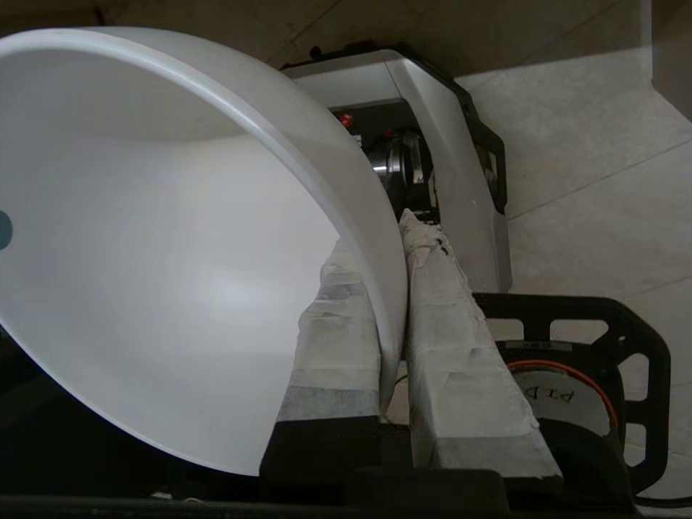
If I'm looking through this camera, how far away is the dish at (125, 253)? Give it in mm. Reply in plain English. It's about 190 mm away.
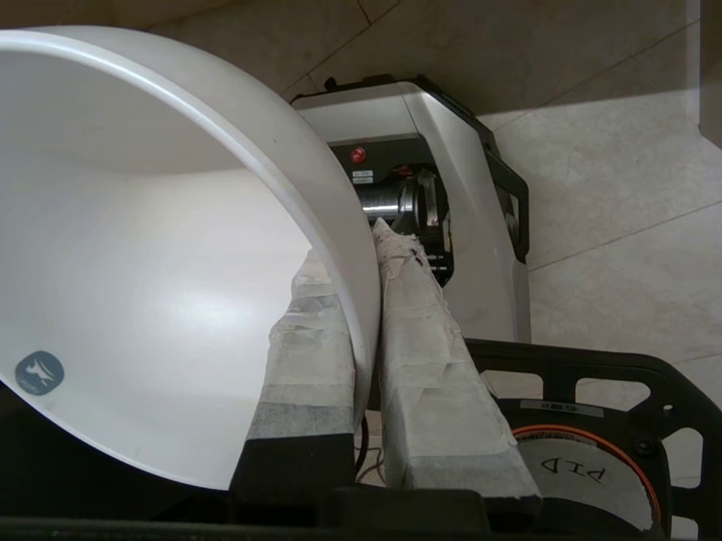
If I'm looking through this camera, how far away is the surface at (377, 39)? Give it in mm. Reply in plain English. It's about 1052 mm away.
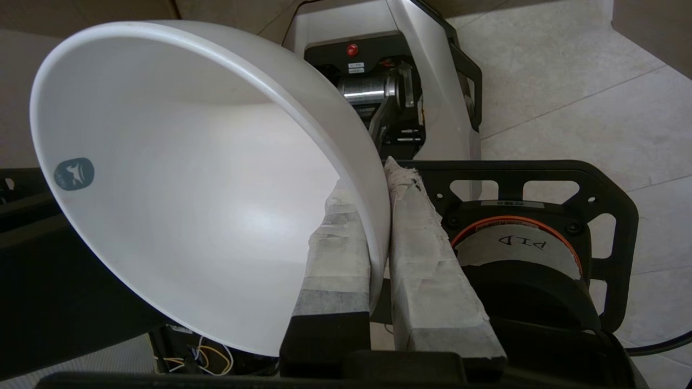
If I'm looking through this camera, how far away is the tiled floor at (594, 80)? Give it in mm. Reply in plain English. It's about 936 mm away.
